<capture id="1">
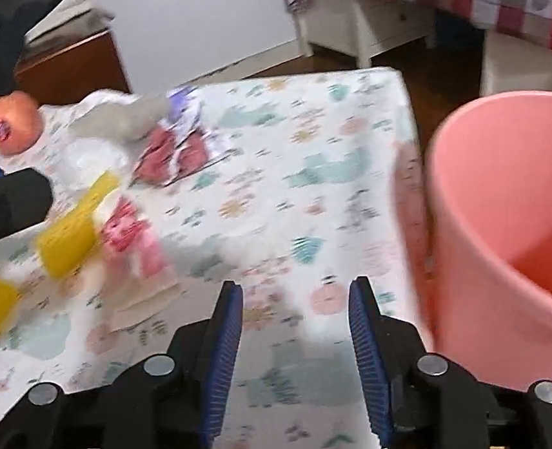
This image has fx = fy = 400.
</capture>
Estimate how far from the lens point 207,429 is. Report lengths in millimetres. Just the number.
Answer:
69
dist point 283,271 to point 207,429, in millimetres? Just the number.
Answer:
168
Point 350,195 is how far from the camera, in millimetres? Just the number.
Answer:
269
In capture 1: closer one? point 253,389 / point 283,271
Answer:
point 253,389
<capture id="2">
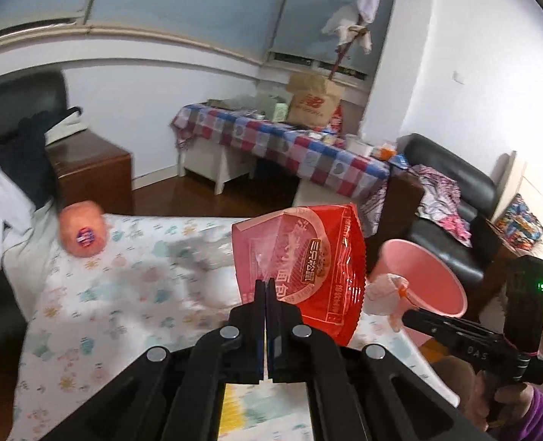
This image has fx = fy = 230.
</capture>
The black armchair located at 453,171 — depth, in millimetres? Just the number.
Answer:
1178
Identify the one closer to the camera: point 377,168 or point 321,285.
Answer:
point 321,285
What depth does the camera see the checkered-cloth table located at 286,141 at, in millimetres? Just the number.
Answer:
1152
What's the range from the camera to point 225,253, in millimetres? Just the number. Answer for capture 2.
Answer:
283
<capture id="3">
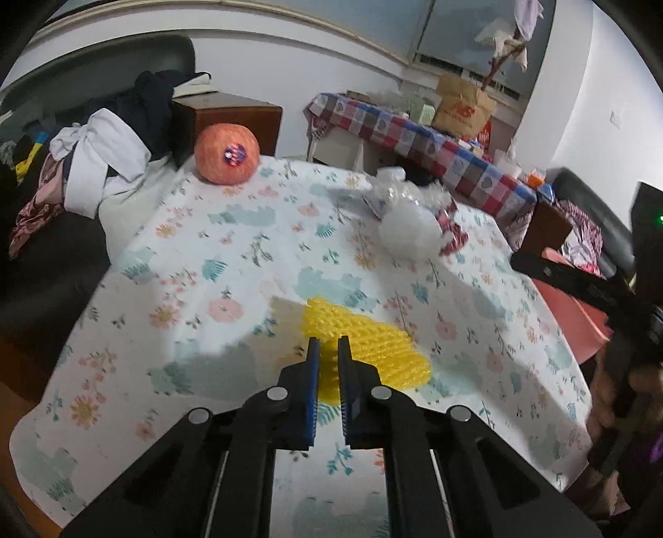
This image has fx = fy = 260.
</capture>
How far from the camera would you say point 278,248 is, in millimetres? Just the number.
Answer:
220
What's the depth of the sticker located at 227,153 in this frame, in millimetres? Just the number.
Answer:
236
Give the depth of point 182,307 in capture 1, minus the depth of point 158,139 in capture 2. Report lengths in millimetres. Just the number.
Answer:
-1098
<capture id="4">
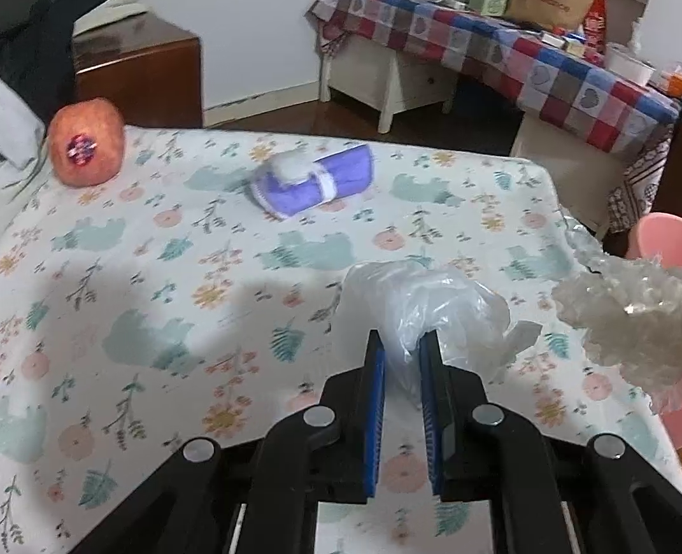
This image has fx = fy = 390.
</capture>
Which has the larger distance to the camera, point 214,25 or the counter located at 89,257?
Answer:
point 214,25
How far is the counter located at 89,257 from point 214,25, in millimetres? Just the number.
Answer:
1205
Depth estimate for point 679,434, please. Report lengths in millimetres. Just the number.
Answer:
222
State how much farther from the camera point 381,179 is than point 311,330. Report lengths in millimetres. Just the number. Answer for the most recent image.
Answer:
110
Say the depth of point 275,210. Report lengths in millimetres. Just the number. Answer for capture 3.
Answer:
260
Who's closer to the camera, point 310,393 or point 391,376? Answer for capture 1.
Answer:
point 391,376
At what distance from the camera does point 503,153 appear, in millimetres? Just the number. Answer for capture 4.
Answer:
1429
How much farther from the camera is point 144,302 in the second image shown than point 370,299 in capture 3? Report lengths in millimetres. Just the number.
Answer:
36
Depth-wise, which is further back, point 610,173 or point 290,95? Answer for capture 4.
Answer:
point 290,95
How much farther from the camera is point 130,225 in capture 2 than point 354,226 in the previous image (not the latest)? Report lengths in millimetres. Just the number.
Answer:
58
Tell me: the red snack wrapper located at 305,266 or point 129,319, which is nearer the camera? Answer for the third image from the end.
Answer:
red snack wrapper located at 305,266
